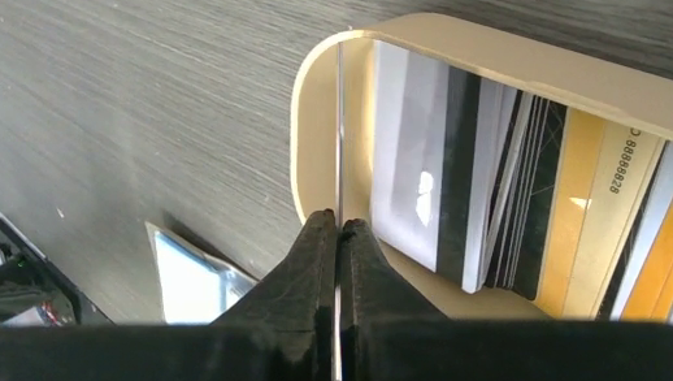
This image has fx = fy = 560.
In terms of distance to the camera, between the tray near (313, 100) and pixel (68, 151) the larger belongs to pixel (68, 151).
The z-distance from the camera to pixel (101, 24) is 35.8 cm.
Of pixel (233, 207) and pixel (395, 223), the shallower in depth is pixel (395, 223).
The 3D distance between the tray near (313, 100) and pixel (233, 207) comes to 15.4 cm.
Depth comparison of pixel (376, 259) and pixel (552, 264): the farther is pixel (552, 264).
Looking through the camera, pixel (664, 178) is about 15.2 cm away.
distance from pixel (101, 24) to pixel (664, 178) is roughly 33.4 cm
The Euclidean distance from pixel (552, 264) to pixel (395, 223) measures 6.1 cm.
